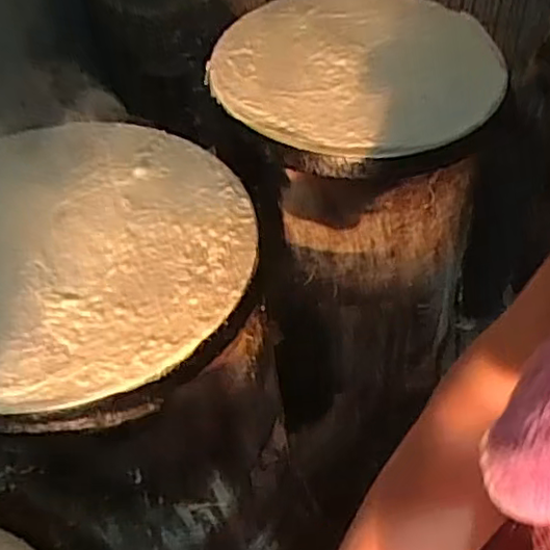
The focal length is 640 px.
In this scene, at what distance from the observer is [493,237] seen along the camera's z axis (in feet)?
3.488

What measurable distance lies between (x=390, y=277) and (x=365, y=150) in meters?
0.240

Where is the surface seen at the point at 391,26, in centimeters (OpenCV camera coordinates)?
(17.8, -35.6, 98.6)

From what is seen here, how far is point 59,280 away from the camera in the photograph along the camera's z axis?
668mm

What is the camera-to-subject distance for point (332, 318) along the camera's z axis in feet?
3.384

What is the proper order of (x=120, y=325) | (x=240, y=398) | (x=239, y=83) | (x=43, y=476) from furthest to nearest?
(x=239, y=83) > (x=240, y=398) > (x=43, y=476) > (x=120, y=325)

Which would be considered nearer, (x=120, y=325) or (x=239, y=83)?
(x=120, y=325)

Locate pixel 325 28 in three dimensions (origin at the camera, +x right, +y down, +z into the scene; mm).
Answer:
(82, -342, 977)

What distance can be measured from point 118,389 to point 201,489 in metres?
0.273

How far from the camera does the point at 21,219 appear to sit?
2.335 feet

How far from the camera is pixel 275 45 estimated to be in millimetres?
961

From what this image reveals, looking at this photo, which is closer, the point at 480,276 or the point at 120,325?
the point at 120,325

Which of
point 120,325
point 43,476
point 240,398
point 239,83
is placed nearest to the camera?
point 120,325

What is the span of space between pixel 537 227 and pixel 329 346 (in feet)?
1.349

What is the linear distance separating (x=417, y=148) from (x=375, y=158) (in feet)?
0.179

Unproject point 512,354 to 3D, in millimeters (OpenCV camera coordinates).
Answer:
(128, 42, 327)

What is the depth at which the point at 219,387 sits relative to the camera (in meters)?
0.714

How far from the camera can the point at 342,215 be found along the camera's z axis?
899 millimetres

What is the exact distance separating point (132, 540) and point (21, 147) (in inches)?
19.88

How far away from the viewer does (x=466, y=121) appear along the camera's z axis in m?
0.823

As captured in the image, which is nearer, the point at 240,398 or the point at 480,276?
the point at 240,398

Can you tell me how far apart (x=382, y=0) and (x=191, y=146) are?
443 millimetres

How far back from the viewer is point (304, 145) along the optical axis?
81.8 cm
